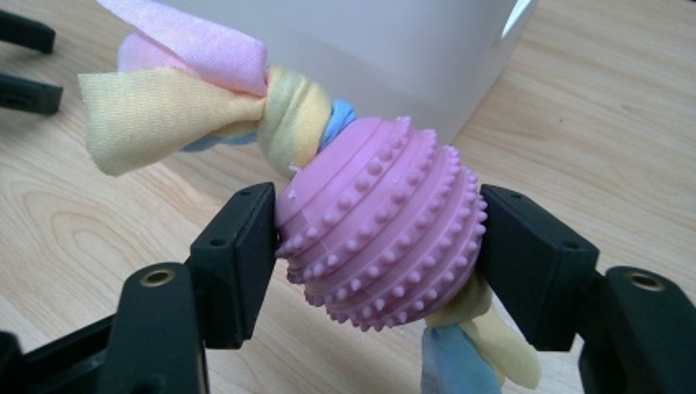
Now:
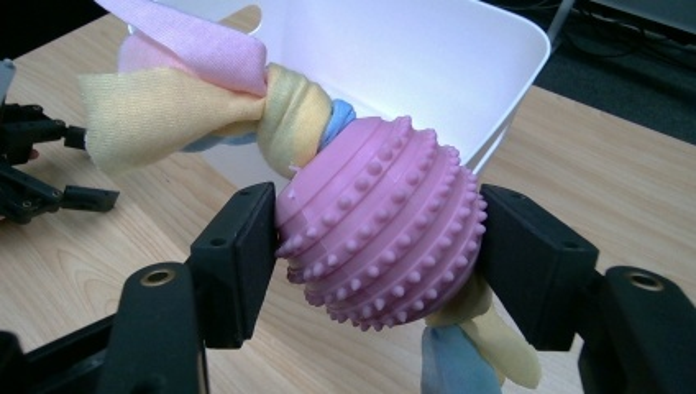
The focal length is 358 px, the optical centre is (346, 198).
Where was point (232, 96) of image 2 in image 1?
moved
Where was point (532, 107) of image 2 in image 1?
out of view
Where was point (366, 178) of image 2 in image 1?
moved
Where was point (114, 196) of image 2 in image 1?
[55, 93]
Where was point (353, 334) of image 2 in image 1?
hidden
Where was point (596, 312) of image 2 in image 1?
on the gripper
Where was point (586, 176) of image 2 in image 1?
[633, 52]
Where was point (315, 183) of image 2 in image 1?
moved
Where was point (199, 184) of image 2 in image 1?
hidden
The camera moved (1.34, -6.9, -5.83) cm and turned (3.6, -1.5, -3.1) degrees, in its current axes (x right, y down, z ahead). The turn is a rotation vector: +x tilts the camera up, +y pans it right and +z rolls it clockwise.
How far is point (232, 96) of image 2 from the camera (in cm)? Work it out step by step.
Match in image 1: it moved, so can't triangulate
Depth by eye ≈ 9.0 cm
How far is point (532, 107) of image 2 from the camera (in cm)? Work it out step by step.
Match in image 1: out of view, so can't triangulate
Depth by eye ≈ 41.1 cm
